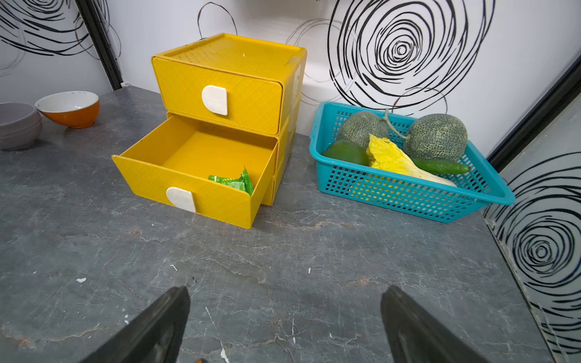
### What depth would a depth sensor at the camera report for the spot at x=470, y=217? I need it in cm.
44.1 centimeters.

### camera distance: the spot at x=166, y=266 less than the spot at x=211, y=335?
Nope.

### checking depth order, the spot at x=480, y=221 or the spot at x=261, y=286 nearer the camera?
The spot at x=261, y=286.

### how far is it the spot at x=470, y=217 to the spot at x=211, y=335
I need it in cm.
54.1 centimeters.

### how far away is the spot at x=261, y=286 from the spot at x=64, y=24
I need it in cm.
88.6 centimeters.

